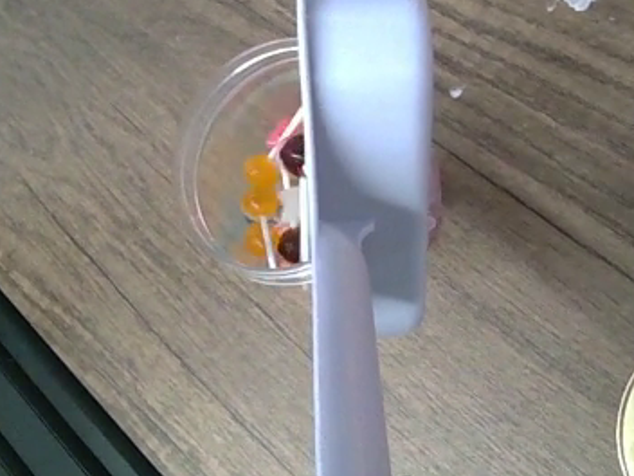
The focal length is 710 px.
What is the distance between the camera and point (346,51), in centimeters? About 12.2 centimeters from the camera.
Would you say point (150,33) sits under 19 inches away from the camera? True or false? True
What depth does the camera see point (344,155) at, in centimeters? Maybe 12.8 centimeters.
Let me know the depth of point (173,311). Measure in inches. Estimated at 12.3 inches.
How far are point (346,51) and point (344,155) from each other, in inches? My estimate is 0.7 inches.
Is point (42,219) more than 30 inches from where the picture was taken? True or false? False
